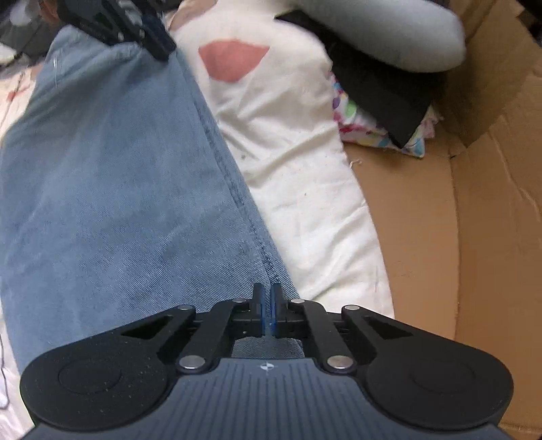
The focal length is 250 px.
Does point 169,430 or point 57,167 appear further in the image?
point 57,167

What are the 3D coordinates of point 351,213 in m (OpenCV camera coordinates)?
(0.063, -0.012, 0.179)

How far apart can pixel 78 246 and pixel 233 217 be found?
0.133 m

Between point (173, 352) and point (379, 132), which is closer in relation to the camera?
point (173, 352)

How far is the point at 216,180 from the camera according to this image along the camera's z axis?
0.178m

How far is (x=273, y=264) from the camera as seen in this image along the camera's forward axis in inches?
6.30

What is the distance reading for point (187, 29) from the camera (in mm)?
209

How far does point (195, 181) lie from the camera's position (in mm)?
179

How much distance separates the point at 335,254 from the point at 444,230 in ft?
0.452

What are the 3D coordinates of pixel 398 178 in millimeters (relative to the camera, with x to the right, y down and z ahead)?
(132, -51, 223)

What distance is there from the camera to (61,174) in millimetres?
177

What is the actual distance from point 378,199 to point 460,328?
0.508ft

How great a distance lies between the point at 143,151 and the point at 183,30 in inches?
6.76

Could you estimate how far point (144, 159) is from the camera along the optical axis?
18.4cm

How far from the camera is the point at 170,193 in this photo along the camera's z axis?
17.7cm

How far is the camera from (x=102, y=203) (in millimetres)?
172

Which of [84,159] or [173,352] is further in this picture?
[84,159]

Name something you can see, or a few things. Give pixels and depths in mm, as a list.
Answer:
- multicoloured spotted cloth [352, 125]: 215 mm
- blue denim garment [102, 176]: 178 mm
